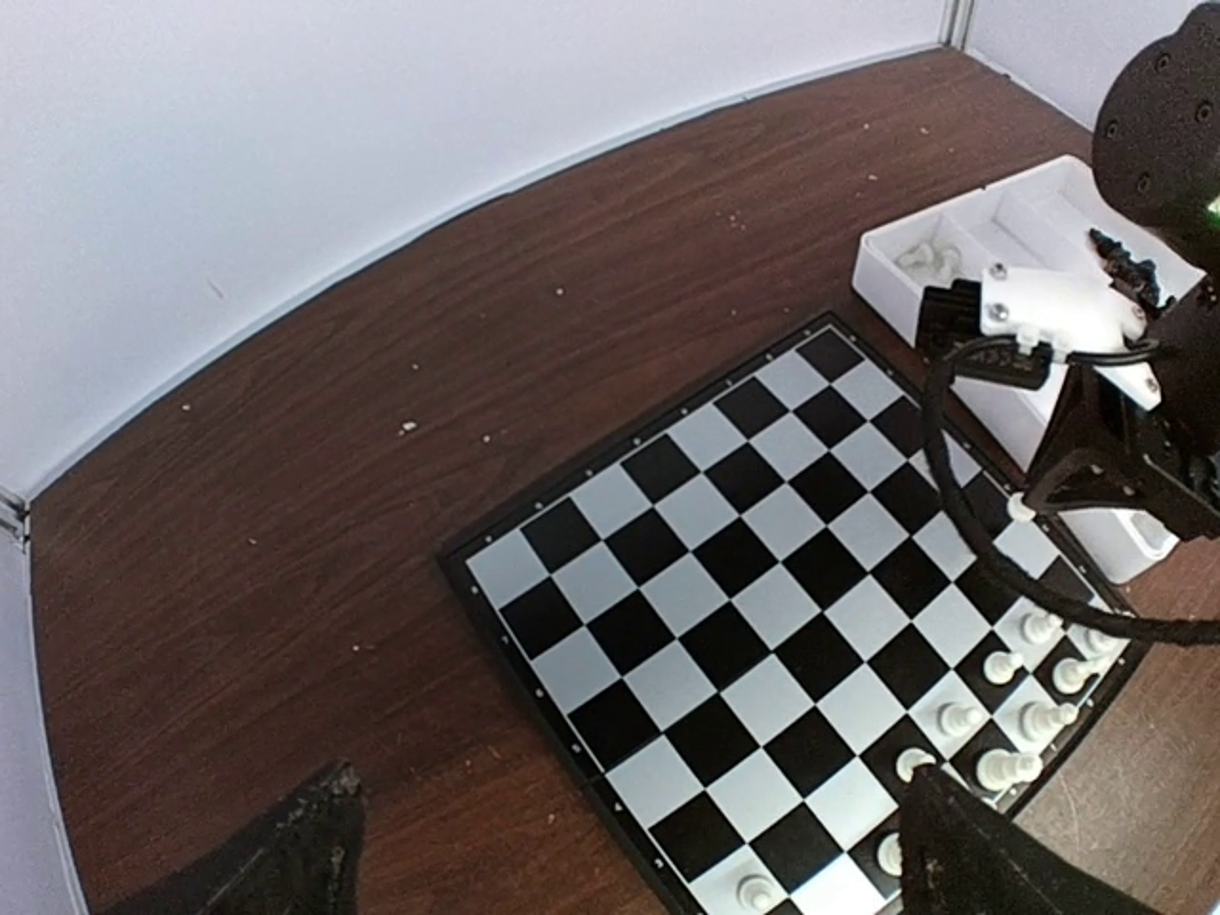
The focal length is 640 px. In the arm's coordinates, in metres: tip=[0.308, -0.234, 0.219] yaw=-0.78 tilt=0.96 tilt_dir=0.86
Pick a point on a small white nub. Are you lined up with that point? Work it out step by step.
Small white nub: at (883, 858)
Spot straight below the gripper: (672, 814)
Offset right in the picture ≈ 0.095 m
Offset up in the picture ≈ -0.027 m
Picture right, in the arm's axes = (cos(yaw), sin(yaw)) = (cos(-0.78), sin(-0.78)) = (0.711, -0.703)
Picture up, in the arm's axes = (-sin(yaw), cos(yaw)) = (0.703, 0.711)
Move = offset right · picture right + offset up · picture up = 0.095 · (0.711, -0.703) + (-0.027) · (0.703, 0.711) = (0.049, -0.086) m
New position = tip + move = (0.308, -0.234) + (0.049, -0.086) = (0.357, -0.320) m
Distance to move = √(0.049² + (-0.086)²) = 0.099 m
Lined up (within 0.02 m)? 0.099 ≥ 0.02, so no
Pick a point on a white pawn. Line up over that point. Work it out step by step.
White pawn: at (1001, 771)
Spot straight below the gripper: (672, 814)
Offset right in the picture ≈ 0.155 m
Offset up in the picture ≈ 0.006 m
Picture right, in the arm's axes = (cos(yaw), sin(yaw)) = (cos(-0.78), sin(-0.78)) = (0.711, -0.703)
Picture up, in the arm's axes = (-sin(yaw), cos(yaw)) = (0.703, 0.711)
Move = offset right · picture right + offset up · picture up = 0.155 · (0.711, -0.703) + 0.006 · (0.703, 0.711) = (0.114, -0.105) m
New position = tip + move = (0.308, -0.234) + (0.114, -0.105) = (0.422, -0.339) m
Distance to move = √(0.114² + (-0.105)²) = 0.155 m
Lined up to begin with (within 0.02 m)? 0.155 ≥ 0.02, so no
